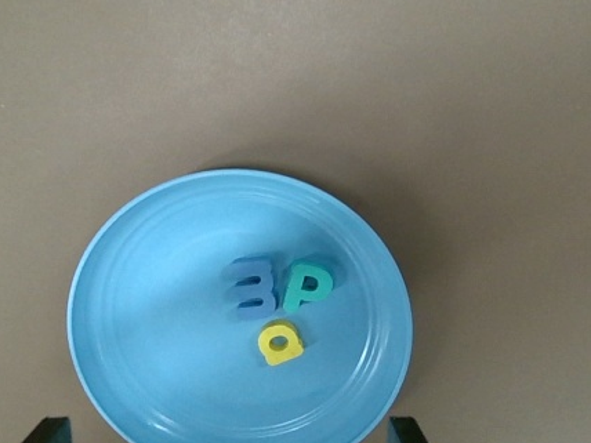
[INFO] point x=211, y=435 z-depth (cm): 33.5
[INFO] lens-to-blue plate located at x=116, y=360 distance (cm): 31.9
